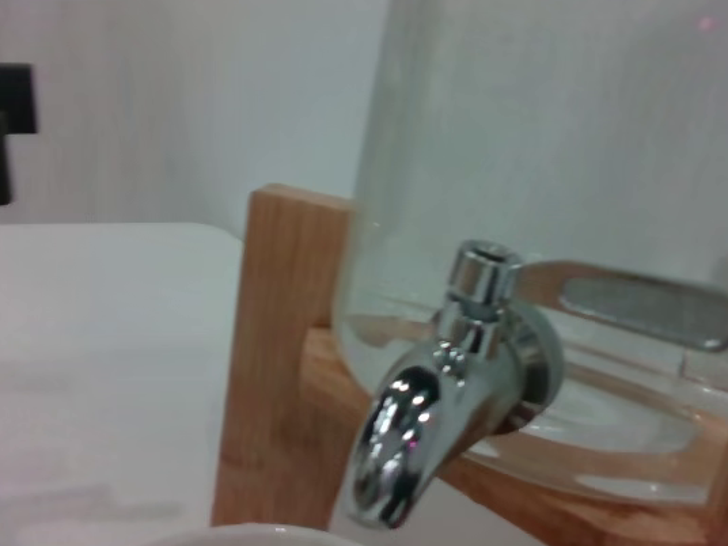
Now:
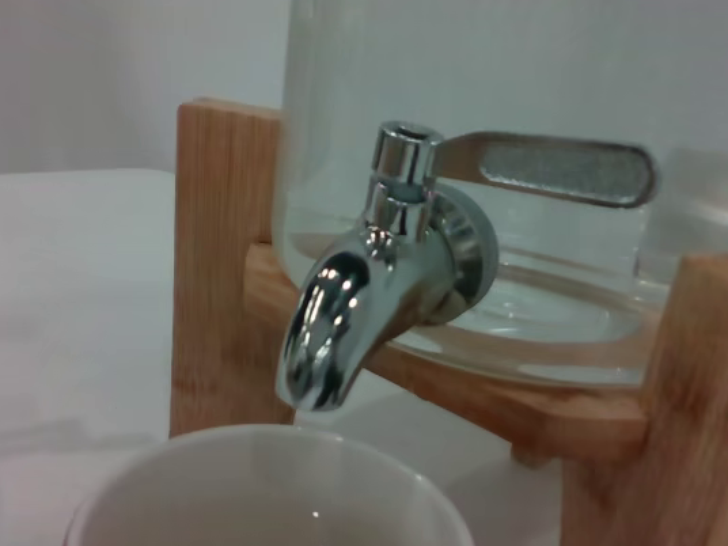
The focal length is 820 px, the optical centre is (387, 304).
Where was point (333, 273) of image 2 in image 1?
[405, 386]
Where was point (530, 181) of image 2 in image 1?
[610, 314]
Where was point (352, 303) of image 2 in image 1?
[423, 417]
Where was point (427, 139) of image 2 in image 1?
[505, 261]
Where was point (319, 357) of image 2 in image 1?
[388, 470]
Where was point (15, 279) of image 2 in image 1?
[66, 332]
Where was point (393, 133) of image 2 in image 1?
[472, 255]
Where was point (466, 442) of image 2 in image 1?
[505, 528]
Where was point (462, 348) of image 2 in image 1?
[521, 456]
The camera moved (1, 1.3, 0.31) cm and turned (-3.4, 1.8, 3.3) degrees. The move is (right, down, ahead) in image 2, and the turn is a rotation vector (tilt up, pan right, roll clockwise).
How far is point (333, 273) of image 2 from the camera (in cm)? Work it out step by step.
In image 1: (405, 386)
Lens distortion: small
With the camera's turn undone = (405, 386) rotated by (3.4, -1.8, -3.3) degrees = (382, 337)
Disparity in y = 337 - 273 = 64 px
Pixels from centre = 337 - 304 = 33 px
Depth = (focal length · move down - pixels from centre · move ahead) / disparity = (820 · 1.3 - 33 · 0.31) / 64 = (1066 - 10.23) / 64 = 1055.77 / 64 = 16.5 cm
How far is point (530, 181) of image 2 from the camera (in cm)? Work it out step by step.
In image 1: (610, 314)
Lens distortion: small
With the camera's turn undone = (610, 314) rotated by (3.4, -1.8, -3.3) degrees = (582, 253)
Disparity in y = 253 - 181 = 72 px
Pixels from centre = 253 - 304 = -51 px
Depth = (focal length · move down - pixels from centre · move ahead) / disparity = (820 · 1.3 - (-51) · 0.31) / 72 = (1066 - (-15.81)) / 72 = 1081.81 / 72 = 15.0 cm
